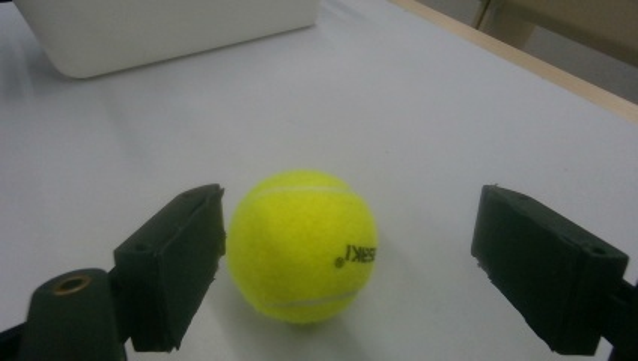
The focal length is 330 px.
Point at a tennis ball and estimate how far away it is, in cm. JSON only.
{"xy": [301, 244], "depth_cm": 11.7}
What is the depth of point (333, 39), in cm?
36.7
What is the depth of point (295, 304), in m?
0.121
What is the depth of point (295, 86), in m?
0.297
